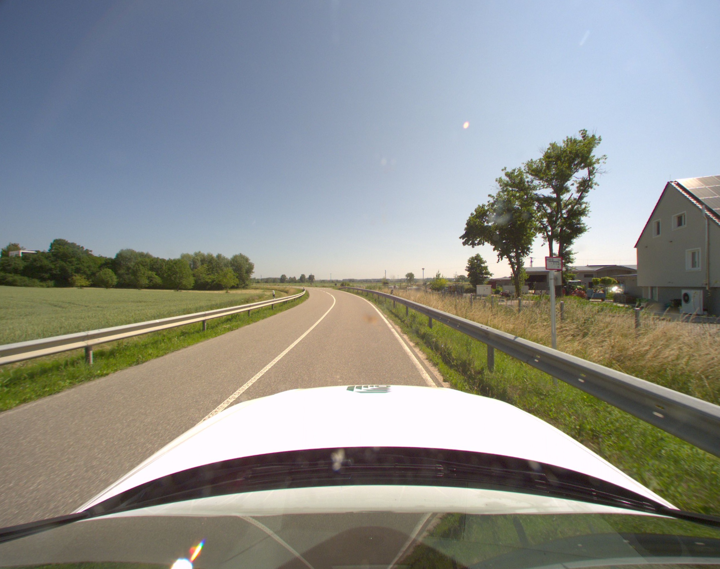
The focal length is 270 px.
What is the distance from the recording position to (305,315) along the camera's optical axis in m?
14.2

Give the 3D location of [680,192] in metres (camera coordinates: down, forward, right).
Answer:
(-6.98, 21.23, 24.84)

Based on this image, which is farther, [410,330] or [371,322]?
[371,322]

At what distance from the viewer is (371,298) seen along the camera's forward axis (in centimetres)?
2572

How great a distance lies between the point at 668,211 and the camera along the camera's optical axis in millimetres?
22619

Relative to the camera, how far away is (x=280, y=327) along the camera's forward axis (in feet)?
33.7

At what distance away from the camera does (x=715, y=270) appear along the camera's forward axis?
17.9 metres

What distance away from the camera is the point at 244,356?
20.1ft

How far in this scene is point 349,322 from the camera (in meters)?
10.9

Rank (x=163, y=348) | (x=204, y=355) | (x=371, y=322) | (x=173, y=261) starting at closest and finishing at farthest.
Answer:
(x=204, y=355) → (x=163, y=348) → (x=371, y=322) → (x=173, y=261)

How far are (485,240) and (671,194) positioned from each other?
20.7 m

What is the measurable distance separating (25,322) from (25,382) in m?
16.3

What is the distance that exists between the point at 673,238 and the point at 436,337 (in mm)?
27926

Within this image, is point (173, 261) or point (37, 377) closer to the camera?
point (37, 377)

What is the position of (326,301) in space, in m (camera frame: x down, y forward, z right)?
(1.75, 25.57, -3.67)

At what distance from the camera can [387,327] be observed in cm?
946

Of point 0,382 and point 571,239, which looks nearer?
point 0,382

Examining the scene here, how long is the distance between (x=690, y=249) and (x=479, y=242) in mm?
23045

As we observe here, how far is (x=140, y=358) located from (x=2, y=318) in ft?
68.0

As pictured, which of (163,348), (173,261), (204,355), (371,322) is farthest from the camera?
(173,261)

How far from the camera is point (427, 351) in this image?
19.9ft

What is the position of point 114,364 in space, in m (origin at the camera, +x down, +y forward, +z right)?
(1.67, 5.61, -5.21)

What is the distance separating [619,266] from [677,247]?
61932 mm
